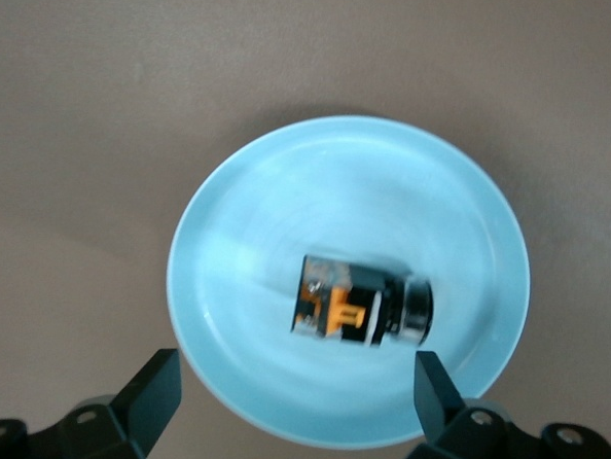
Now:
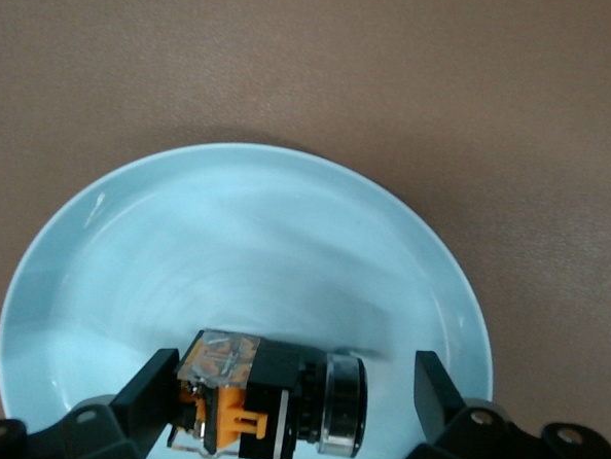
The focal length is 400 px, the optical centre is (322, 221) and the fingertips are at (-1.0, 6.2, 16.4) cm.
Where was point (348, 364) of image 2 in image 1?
[419, 282]
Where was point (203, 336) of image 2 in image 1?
[307, 259]
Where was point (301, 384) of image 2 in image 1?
[389, 288]
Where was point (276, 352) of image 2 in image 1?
[364, 271]
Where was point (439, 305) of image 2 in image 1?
[490, 238]
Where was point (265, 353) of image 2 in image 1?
[357, 271]
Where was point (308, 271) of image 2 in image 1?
[386, 210]
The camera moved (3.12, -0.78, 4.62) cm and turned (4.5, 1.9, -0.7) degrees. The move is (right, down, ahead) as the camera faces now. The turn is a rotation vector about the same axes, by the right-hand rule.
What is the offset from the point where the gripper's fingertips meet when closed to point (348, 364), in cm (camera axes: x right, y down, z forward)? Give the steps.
In image 1: (419, 282)
Lens distortion: small
Corrected for the turn = (419, 282) rotated by (-4.5, -1.9, 0.7) degrees = (405, 315)
Disparity in x = 405 − 348 = 57 px
Pixels from centre = 405 − 322 = 83 px
Depth = (focal length × move right − pixels from centre × move ahead) / disparity = (400 × 3.12 − 83 × 4.62) / 57 = (1248 − 383.46) / 57 = 864.54 / 57 = 15.2 cm
Right of the camera = (x − centre x) × depth / focal length = (348 − 322) × 15.2 / 400 = 1.0 cm
Down from the camera = (y − centre y) × depth / focal length = (364 − 221) × 15.2 / 400 = 5.4 cm
Offset = (right, down, depth) − fingertips = (1.0, 5.4, 15.2) − (-1.0, 6.2, 16.4) = (2.0, -0.8, -1.2) cm
Between the fingers? maybe
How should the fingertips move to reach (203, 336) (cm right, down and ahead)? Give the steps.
In image 1: (307, 259)
Lens distortion: small
Corrected for the turn = (307, 259) rotated by (-4.5, -1.9, 0.7) degrees = (293, 291)
Disparity in x = 293 − 203 = 90 px
Pixels from centre = 293 − 322 = -29 px
Depth = (focal length × move right − pixels from centre × move ahead) / disparity = (400 × 3.12 − (-29) × 4.62) / 90 = (1248 − (-133.98)) / 90 = 1381.98 / 90 = 15.4 cm
Right of the camera = (x − centre x) × depth / focal length = (203 − 322) × 15.4 / 400 = -4.6 cm
Down from the camera = (y − centre y) × depth / focal length = (336 − 221) × 15.4 / 400 = 4.4 cm
Offset = (right, down, depth) − fingertips = (-4.6, 4.4, 15.4) − (-1.0, 6.2, 16.4) = (-3.6, -1.8, -1.0) cm
Between the fingers? no
